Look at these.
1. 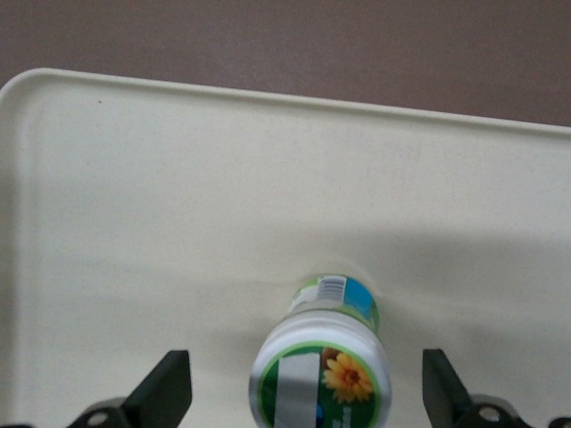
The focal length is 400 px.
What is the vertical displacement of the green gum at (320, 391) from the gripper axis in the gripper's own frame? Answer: 12mm down
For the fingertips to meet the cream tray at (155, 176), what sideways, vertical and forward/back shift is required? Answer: 95mm left; 67mm up; 85mm forward
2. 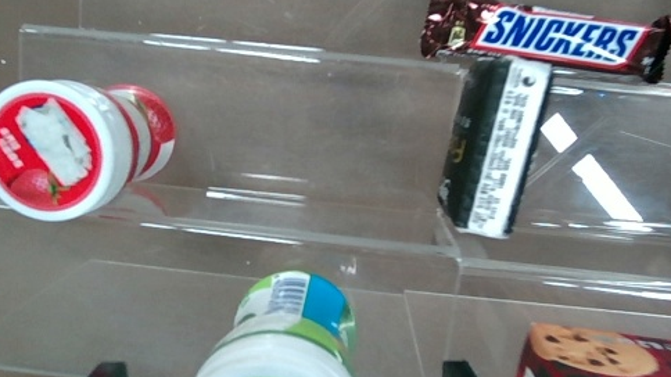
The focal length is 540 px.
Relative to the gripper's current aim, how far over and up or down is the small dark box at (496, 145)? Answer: 82mm right; 60mm up
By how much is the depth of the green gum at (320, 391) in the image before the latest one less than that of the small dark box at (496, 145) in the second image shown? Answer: 72mm
